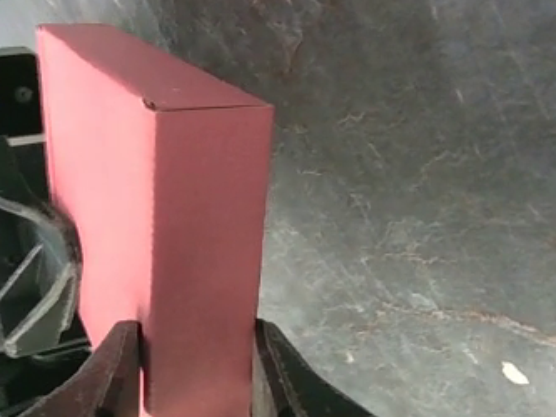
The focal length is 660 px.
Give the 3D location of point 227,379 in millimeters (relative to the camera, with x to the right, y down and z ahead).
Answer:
(-11, 38, 144)

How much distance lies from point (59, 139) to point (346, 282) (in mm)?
104

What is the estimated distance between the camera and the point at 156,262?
0.415 ft

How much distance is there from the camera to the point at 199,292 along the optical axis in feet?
0.437

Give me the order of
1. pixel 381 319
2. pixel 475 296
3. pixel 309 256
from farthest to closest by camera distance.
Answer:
1. pixel 309 256
2. pixel 381 319
3. pixel 475 296

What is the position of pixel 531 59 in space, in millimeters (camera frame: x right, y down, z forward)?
(38, -22, 105)

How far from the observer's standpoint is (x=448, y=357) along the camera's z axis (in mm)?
181

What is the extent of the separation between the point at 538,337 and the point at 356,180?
5.8 centimetres

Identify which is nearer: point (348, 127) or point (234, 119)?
point (234, 119)

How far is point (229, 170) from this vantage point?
0.410ft

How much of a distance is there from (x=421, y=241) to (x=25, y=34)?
42.0 centimetres

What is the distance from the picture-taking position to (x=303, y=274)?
9.63 inches

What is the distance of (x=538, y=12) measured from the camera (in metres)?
0.099

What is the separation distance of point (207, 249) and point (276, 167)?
0.085 meters

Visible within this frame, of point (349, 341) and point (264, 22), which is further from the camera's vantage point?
point (349, 341)

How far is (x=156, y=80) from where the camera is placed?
0.136 metres

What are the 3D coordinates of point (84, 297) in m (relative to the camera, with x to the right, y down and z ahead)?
(-0.064, 0.029, 0.209)

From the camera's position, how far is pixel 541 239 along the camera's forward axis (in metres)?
0.124

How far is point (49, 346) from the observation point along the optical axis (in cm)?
25.3

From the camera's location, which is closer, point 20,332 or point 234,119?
point 234,119

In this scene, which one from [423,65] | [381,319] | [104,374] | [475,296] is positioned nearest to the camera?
[104,374]

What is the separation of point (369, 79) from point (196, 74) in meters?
0.038

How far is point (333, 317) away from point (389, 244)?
7.5 cm
